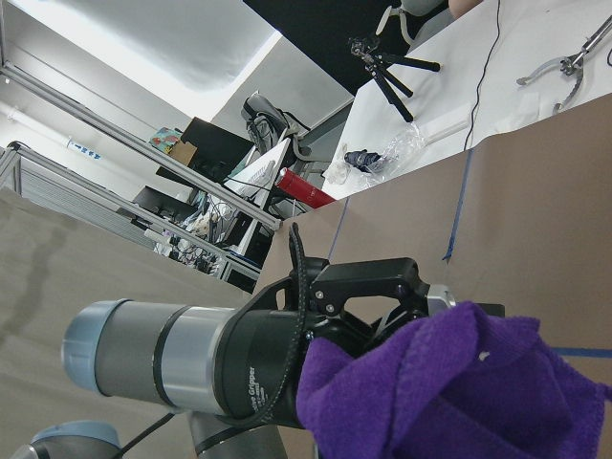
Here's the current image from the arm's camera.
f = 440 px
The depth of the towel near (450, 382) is 16.3 centimetres.
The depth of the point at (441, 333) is 15.7 centimetres.
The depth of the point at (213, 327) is 30.6 centimetres.
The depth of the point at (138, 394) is 32.2 centimetres.
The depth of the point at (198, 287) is 182.9 centimetres.
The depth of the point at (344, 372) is 16.4 centimetres.
